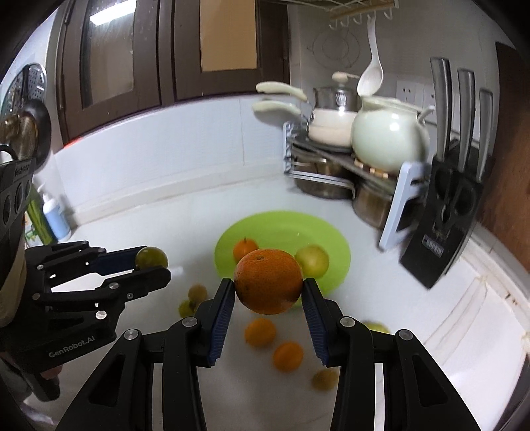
How wide must the gripper open to fit around the large orange at (267, 277)? [inches] Number only.

1.5

Who's farther from the camera here, the large orange at (267, 277) or the yellow fruit at (260, 333)?

yellow fruit

Give me the depth of the black knife block at (440, 237). [inches] Number only.

8.9

